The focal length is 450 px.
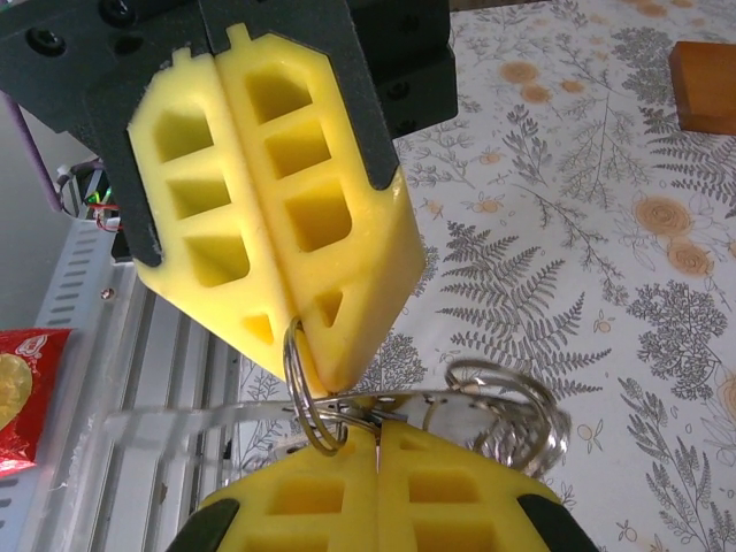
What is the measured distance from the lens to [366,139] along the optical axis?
7.6cm

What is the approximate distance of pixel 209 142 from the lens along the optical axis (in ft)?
0.287

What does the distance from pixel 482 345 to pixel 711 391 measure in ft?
0.442

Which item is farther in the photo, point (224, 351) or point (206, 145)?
point (224, 351)

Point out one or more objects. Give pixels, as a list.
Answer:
- small split ring (291, 380)

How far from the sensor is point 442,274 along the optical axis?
0.326 metres

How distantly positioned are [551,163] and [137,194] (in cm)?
36.8

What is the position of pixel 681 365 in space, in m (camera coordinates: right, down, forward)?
(0.191, 0.055, 0.274)

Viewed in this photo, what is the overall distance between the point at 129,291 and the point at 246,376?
0.123 metres

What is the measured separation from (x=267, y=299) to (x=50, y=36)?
0.237 feet

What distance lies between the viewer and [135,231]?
80 mm

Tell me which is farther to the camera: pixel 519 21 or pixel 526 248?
pixel 519 21

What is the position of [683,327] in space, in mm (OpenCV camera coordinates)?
(202, 33, 288)

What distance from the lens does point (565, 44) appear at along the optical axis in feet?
1.598

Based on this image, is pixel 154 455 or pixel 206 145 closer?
pixel 206 145

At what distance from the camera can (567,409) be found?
26.3 centimetres

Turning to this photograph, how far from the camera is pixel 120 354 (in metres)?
0.306

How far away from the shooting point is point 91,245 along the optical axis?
367 mm
